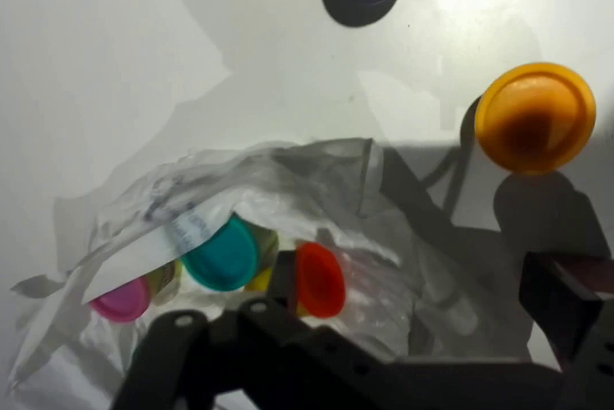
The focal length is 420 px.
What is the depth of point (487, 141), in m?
0.199
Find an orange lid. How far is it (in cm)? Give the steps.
Pixel: (535, 117)
Endpoints: (496, 79), (574, 157)
Size in pixels = √((574 - 496)² + (157 - 79)²) = 110 px
Physical size ≈ 5.1 cm
Depth = focal length · physical size / size in pixels = 420 · 5.1 / 110 = 19.5 cm
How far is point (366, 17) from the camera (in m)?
0.247
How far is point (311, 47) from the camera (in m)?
0.260
